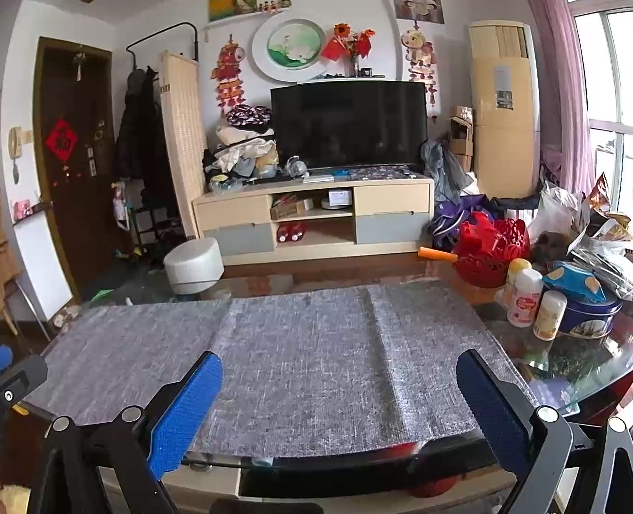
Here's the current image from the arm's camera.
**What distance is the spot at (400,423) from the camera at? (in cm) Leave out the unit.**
31.4

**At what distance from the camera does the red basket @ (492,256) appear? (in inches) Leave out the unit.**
21.0

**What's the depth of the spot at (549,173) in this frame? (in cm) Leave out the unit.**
147.0

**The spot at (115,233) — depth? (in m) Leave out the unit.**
2.174

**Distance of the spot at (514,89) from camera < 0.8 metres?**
no

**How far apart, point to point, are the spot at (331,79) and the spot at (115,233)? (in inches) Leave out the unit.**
86.9

